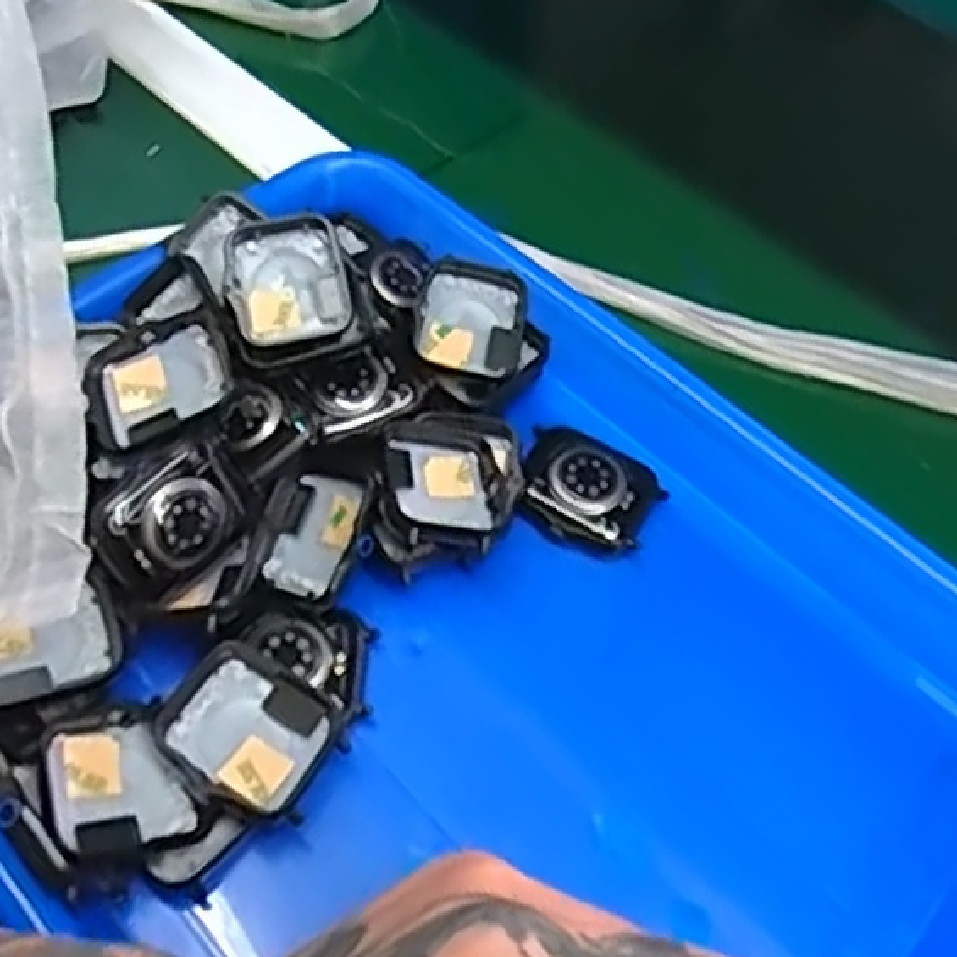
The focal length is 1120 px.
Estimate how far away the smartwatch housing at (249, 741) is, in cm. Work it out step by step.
Opposite edges: (174, 691), (310, 781)
Actual size ≈ 4.4 cm
Apparent size = √((310 - 174)² + (781 - 691)²) = 163 px
Depth = focal length · actual size / apparent size = 1120 · 4.4 / 163 = 30.2 cm
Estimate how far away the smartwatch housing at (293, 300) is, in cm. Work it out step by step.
Opposite edges: (267, 220), (303, 361)
Actual size ≈ 4.8 cm
Apparent size = √((303 - 267)² + (361 - 220)²) = 146 px
Depth = focal length · actual size / apparent size = 1120 · 4.8 / 146 = 36.8 cm
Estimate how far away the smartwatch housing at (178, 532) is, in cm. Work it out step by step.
Opposite edges: (103, 567), (238, 479)
Actual size ≈ 4.6 cm
Apparent size = √((238 - 103)² + (567 - 479)²) = 161 px
Depth = focal length · actual size / apparent size = 1120 · 4.6 / 161 = 32.0 cm
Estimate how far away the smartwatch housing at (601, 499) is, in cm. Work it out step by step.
Opposite edges: (523, 461), (643, 525)
Actual size ≈ 4.5 cm
Apparent size = √((643 - 523)² + (525 - 461)²) = 136 px
Depth = focal length · actual size / apparent size = 1120 · 4.5 / 136 = 37.1 cm
